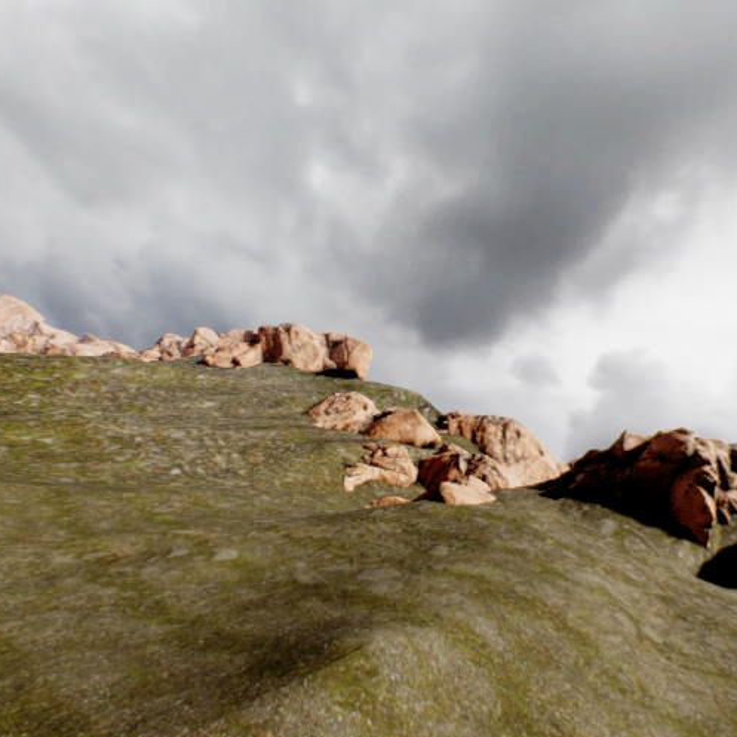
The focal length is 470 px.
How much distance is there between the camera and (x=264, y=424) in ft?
192

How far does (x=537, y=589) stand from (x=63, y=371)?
69553 mm

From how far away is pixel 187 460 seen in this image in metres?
38.0

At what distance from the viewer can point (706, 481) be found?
20733 mm

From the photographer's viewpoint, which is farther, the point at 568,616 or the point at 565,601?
the point at 565,601

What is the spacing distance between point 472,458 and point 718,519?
2749 centimetres

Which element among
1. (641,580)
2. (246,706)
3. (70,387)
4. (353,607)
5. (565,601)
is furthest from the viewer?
(70,387)

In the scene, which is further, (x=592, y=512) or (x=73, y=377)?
(x=73, y=377)

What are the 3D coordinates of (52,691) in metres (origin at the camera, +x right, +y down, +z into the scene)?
(-4.97, 5.17, 7.71)

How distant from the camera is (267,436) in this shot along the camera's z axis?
4981 centimetres

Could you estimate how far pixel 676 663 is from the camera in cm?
1073

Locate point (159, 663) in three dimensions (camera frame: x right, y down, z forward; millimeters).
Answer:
(-3718, 5340, 8596)

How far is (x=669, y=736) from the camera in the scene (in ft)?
26.0

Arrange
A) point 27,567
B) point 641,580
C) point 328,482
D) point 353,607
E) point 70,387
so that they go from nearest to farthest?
point 353,607 < point 27,567 < point 641,580 < point 328,482 < point 70,387

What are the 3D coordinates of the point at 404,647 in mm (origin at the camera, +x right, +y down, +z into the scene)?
(647, 4959, 8105)

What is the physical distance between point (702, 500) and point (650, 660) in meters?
12.8

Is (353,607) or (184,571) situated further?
(184,571)

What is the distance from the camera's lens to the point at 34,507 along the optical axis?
19.8 meters

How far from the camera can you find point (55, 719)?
681cm

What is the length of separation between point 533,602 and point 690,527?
13324 mm

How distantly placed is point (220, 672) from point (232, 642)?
1.48m

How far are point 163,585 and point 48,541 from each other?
5654 mm

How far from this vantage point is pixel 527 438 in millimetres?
77011
